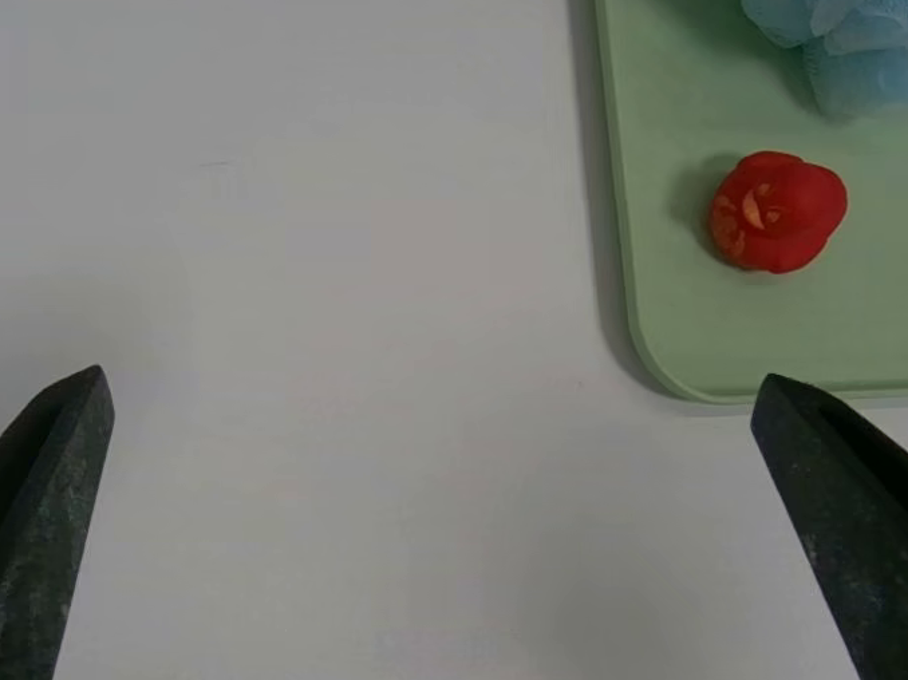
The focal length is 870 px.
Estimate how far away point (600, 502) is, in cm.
31.3
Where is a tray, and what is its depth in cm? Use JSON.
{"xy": [666, 317], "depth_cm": 32.6}
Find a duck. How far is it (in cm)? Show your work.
Position in the image: (776, 210)
Opposite edges: (718, 186), (827, 240)
Apparent size = sqrt((827 - 718)^2 + (240 - 186)^2) = 122 px
Actual size: about 4.5 cm
Distance from the camera = focal length * actual size / apparent size = 870 * 4.5 / 122 = 32.1 cm
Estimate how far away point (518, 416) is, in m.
0.31
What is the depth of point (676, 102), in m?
0.34
